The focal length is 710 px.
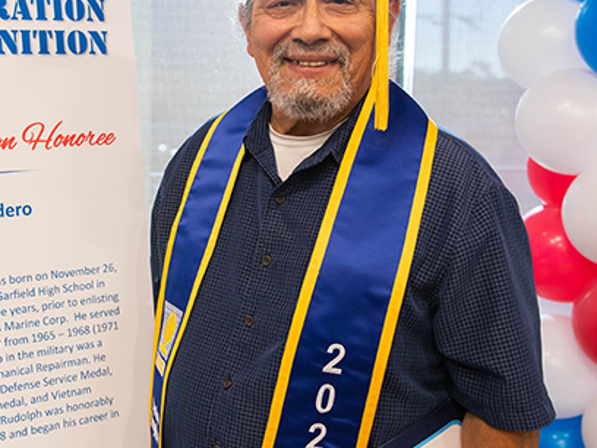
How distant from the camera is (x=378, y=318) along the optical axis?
1180 millimetres

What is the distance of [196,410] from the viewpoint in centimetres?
127

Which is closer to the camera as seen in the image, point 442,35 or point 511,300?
point 511,300

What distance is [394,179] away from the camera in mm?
1230

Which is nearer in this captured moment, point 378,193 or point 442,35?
point 378,193

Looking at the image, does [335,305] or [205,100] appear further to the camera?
[205,100]

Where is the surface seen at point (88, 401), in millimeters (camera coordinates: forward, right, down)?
(1328, -398, 338)

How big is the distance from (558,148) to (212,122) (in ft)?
3.05

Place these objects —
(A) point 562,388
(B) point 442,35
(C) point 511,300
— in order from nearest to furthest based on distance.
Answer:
(C) point 511,300, (A) point 562,388, (B) point 442,35

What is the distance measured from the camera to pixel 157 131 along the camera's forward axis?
2.23 m

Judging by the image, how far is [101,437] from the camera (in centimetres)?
135

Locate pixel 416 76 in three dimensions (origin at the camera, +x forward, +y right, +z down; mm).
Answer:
(2608, 411, -525)

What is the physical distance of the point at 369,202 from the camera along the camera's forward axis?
1.22m

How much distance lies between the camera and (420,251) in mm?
1186

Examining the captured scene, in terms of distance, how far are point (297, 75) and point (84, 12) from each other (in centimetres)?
43

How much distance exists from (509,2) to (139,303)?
1.86 metres

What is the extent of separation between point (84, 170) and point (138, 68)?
95cm

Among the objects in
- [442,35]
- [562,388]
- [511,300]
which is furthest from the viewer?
[442,35]

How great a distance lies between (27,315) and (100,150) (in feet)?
1.11

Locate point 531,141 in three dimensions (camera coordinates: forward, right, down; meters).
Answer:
(1.97, 0.60, -0.22)

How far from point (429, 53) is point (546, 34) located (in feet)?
2.12

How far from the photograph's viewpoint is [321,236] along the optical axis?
3.97ft

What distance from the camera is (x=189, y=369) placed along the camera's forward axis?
4.25 feet
